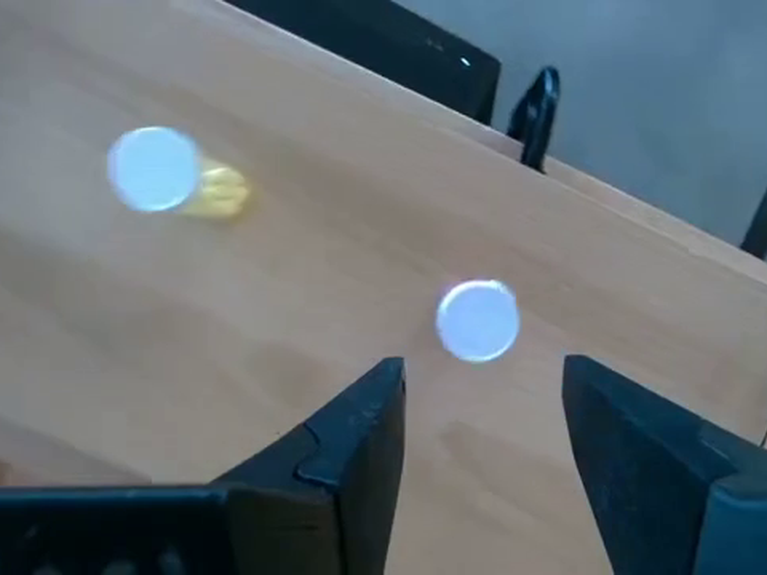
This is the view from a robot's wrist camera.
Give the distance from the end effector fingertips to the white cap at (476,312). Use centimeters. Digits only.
6.2
